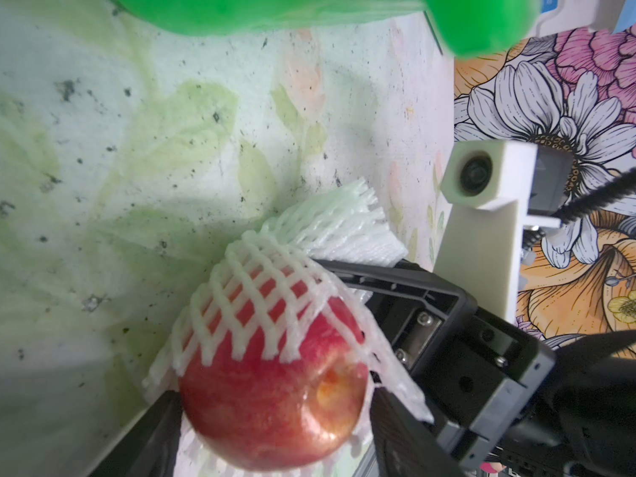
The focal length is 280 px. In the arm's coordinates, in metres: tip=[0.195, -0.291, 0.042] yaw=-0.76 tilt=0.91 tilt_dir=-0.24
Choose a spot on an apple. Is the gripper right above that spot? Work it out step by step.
Apple: pixel (259, 422)
Where the gripper would land: (280, 406)
Error right in the image: about -0.018 m
Error up in the image: about 0.007 m (measured parallel to the ground, though from here the point appears below the landing spot)
Image right, in the arm's axes = (cos(yaw), sin(yaw)) = (cos(-0.76), sin(-0.76)) = (0.725, -0.689)
Image up, in the arm's axes = (-sin(yaw), cos(yaw)) = (0.689, 0.725)
Move = error right * image right + error up * image up = -0.018 * (0.725, -0.689) + 0.007 * (0.689, 0.725) = (-0.008, 0.017) m
Goal = tip + move = (0.195, -0.291) + (-0.008, 0.017) = (0.187, -0.274) m
Length of the move = sqrt((-0.008)^2 + 0.017^2) = 0.019 m
Lined up (within 0.02 m)? 0.019 < 0.02, so yes
